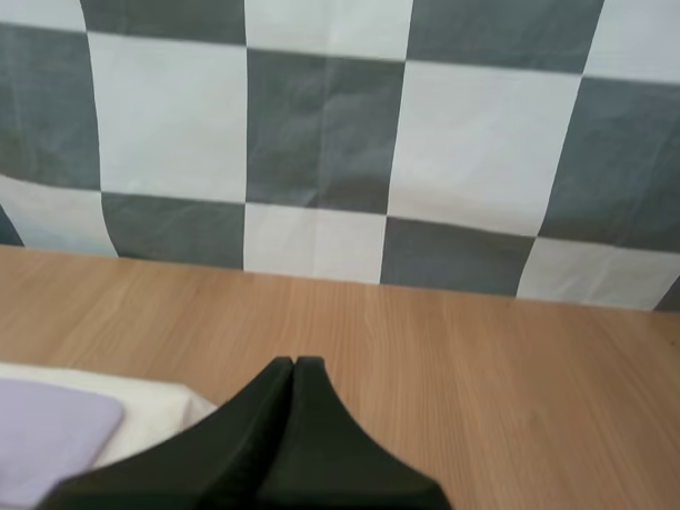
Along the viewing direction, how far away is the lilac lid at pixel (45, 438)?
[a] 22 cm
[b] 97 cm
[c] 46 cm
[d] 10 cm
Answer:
a
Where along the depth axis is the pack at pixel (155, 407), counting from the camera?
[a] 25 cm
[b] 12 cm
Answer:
a
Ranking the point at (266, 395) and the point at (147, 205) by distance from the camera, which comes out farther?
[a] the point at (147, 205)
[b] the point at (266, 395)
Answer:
a
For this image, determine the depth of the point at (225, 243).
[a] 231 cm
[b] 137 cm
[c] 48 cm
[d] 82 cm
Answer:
c
